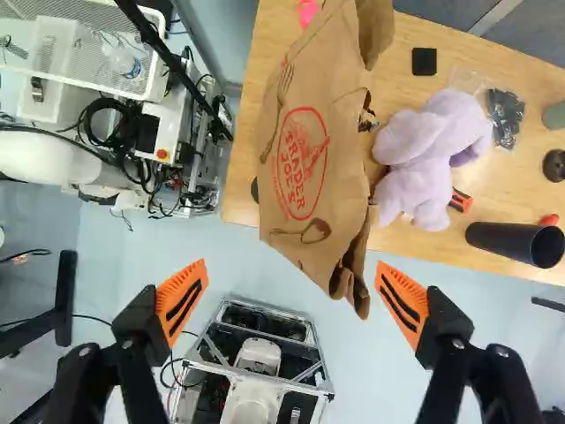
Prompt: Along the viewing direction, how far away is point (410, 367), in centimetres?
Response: 136.2 centimetres

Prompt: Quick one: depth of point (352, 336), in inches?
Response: 52.6 inches

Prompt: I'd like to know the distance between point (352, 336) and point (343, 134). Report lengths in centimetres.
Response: 141.8 centimetres

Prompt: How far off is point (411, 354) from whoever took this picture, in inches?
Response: 53.3 inches

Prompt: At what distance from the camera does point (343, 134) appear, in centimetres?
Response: 24.1 centimetres

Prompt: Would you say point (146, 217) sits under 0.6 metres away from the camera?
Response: No

